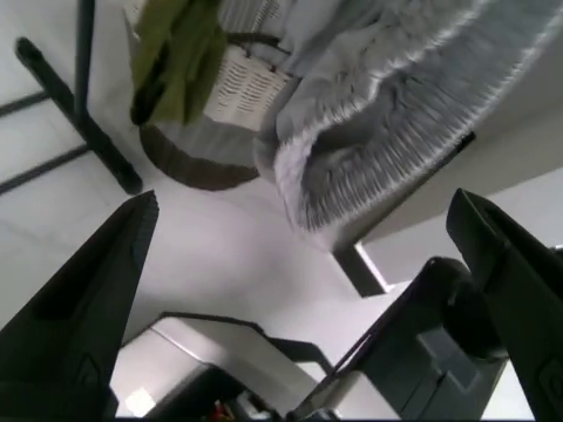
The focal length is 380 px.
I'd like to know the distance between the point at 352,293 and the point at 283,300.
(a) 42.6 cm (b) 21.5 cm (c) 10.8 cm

(b)

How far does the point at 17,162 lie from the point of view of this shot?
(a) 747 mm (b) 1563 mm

(a)

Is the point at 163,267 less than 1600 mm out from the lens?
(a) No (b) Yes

(b)

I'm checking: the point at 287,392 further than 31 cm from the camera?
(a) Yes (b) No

(a)

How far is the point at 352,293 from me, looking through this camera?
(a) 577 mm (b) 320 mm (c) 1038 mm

(c)

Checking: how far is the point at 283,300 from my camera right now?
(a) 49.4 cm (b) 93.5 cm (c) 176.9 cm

(b)

